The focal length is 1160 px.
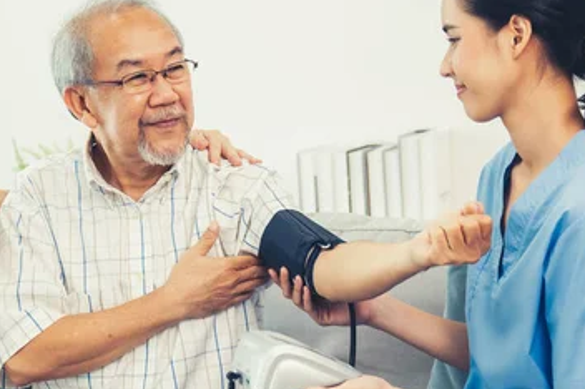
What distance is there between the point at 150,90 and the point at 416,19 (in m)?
1.73

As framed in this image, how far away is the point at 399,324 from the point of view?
1796 mm

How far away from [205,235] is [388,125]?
172 centimetres

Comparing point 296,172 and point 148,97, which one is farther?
point 296,172

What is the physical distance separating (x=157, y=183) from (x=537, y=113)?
637 millimetres

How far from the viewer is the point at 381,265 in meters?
1.61

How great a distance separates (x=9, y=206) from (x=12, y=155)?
205 cm

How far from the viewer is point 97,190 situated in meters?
1.89

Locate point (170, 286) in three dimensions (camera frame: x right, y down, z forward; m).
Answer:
(-0.19, 0.14, 1.77)

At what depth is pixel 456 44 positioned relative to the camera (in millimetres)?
1597

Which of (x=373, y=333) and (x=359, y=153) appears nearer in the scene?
(x=373, y=333)

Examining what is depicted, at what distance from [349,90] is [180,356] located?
6.03 ft

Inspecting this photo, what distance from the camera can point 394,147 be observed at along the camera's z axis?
3.20 meters

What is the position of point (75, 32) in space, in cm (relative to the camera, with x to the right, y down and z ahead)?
(-35, -26, 185)

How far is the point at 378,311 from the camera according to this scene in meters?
1.80

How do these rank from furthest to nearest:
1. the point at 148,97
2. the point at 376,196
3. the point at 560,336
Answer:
the point at 376,196
the point at 148,97
the point at 560,336

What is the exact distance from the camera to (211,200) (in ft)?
6.14

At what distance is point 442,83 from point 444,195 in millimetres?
329

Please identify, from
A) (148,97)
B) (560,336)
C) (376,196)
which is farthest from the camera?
(376,196)

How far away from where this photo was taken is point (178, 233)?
186cm

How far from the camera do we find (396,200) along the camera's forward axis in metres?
3.17

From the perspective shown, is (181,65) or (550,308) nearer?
(550,308)

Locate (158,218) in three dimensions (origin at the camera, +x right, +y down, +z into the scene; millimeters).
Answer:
(-216, 39, 1869)
